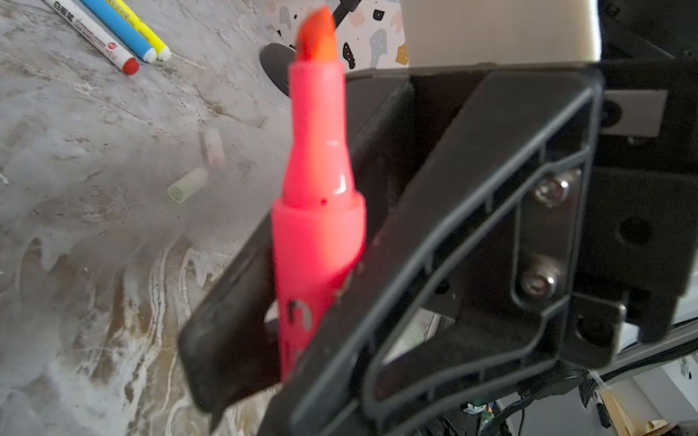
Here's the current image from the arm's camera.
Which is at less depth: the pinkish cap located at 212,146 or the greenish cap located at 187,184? Closer: the greenish cap
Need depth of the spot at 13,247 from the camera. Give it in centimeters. 20.8 centimeters from the camera.
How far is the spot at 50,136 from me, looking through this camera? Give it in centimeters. Maybe 25.7 centimeters.
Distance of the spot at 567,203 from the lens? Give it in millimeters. Depth: 81 millimeters.
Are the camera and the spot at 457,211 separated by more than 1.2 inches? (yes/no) yes
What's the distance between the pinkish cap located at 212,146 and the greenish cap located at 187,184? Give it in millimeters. Approximately 69 millimeters.
